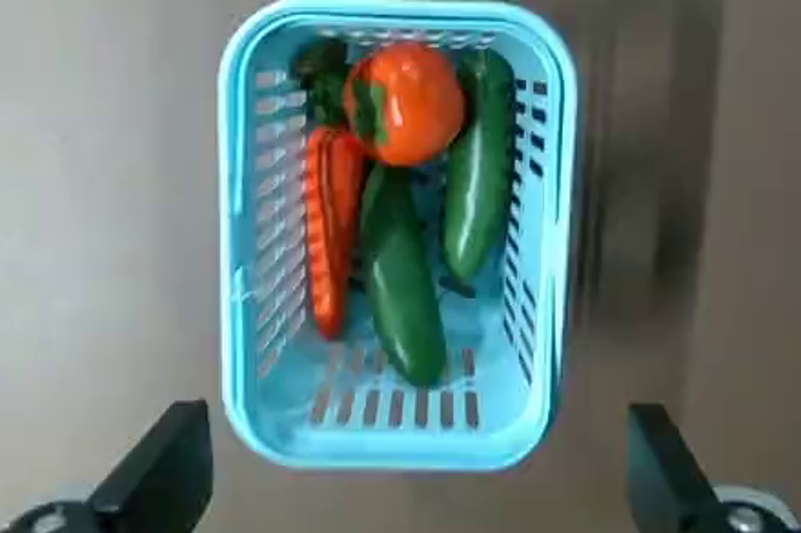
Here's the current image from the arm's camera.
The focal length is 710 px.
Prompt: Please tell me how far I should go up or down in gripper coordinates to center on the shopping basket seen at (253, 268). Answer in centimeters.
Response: It's 4.1 centimeters down.

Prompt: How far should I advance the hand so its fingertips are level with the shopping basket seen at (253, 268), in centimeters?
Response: It's 27.0 centimeters.

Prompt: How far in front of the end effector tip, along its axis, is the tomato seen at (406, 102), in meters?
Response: Around 0.314 meters forward.

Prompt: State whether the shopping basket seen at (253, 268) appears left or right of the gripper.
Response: Left for the shopping basket seen at (253, 268).

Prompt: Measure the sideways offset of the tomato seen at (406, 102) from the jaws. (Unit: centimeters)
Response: I'd say 2.9 centimeters left.

